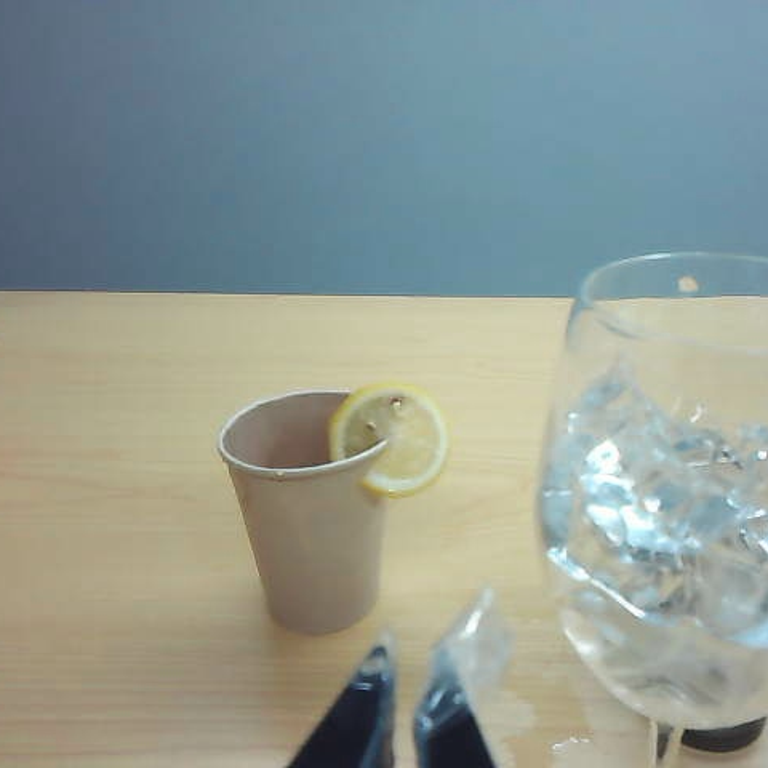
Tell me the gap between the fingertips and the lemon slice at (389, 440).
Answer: 212 mm
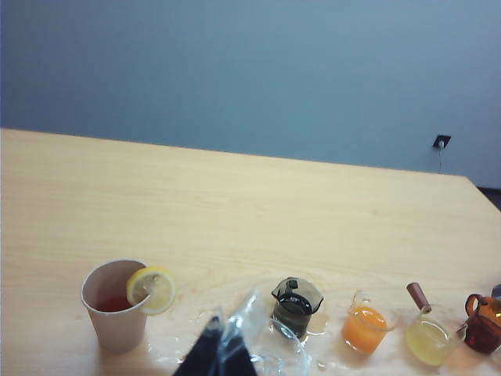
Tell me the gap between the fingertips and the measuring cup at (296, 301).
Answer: 388 mm
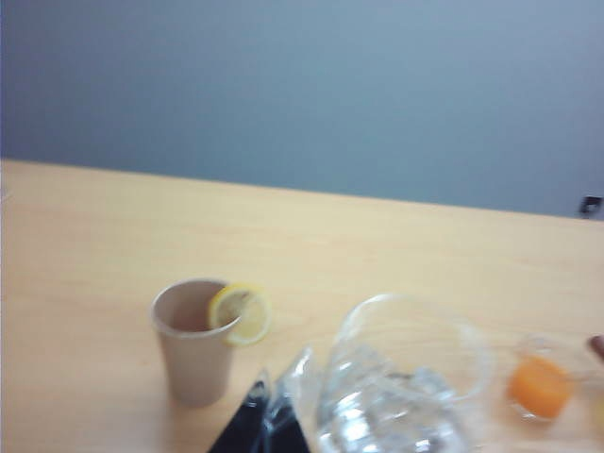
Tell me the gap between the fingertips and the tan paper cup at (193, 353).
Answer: 257 mm
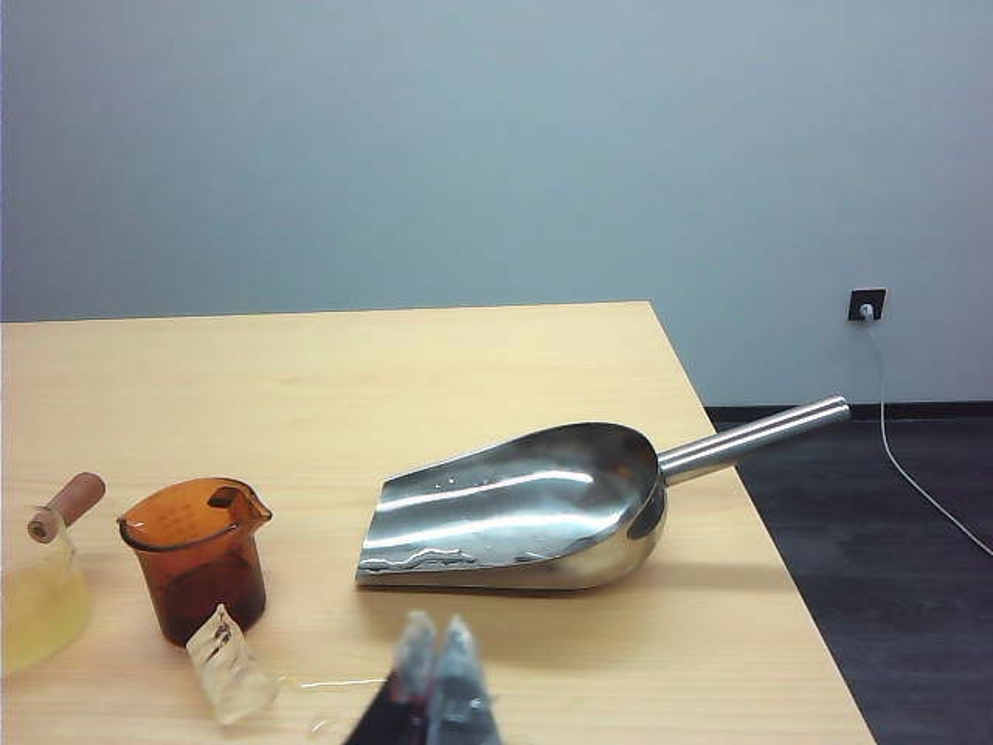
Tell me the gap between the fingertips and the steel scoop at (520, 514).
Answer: 297 mm
